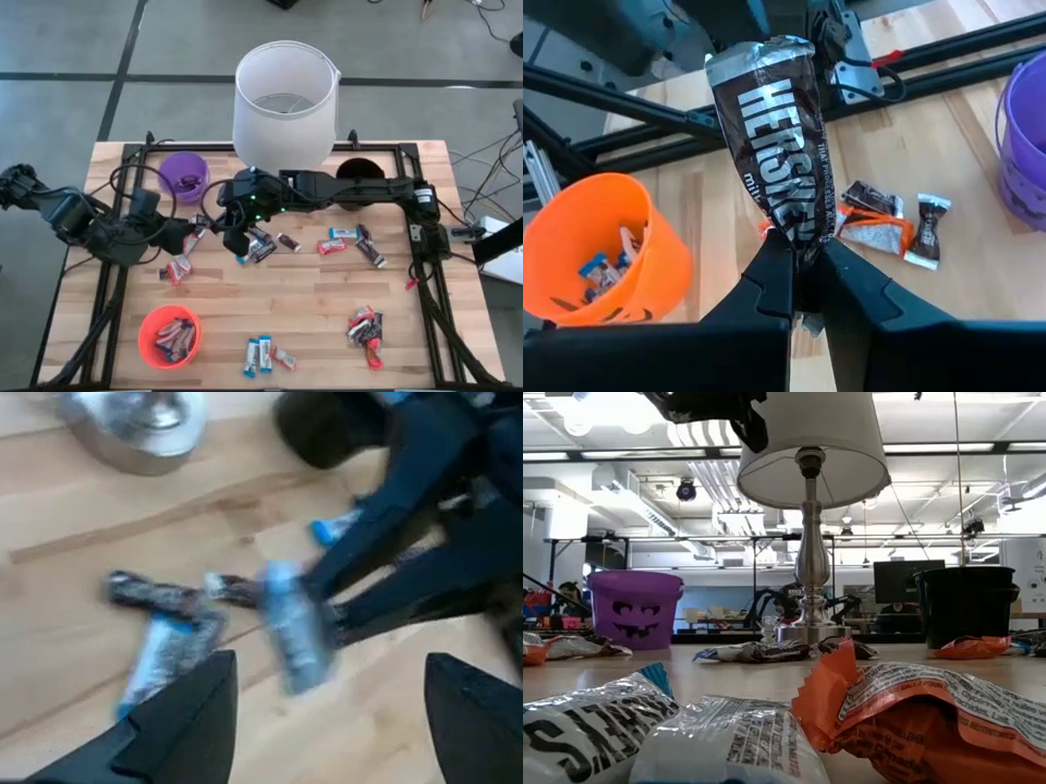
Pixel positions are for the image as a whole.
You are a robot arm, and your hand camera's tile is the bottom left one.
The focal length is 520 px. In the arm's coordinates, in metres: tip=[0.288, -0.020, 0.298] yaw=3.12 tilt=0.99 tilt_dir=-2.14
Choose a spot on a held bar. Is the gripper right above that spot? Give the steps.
Held bar: pixel (298, 637)
Going straight down, the gripper lands at: (3, 779)
Gap right in the picture ≈ -0.001 m
Gap up in the picture ≈ 0.010 m
Picture right, in the arm's axes = (cos(yaw), sin(yaw)) = (cos(3.12), sin(3.12)) = (-1.000, 0.022)
Picture up, in the arm's axes = (-sin(yaw), cos(yaw)) = (-0.022, -1.000)
Move = gap right × picture right + gap up × picture up = -0.001 × (-1.000, 0.022) + 0.010 × (-0.022, -1.000) = (0.001, -0.010) m
New position = tip + move = (0.288, -0.020) + (0.001, -0.010) = (0.289, -0.030) m
Length of the move = √(0.001² + (-0.010)²) = 0.010 m
Lined up (within 0.02 m)? 0.010 < 0.02, so yes
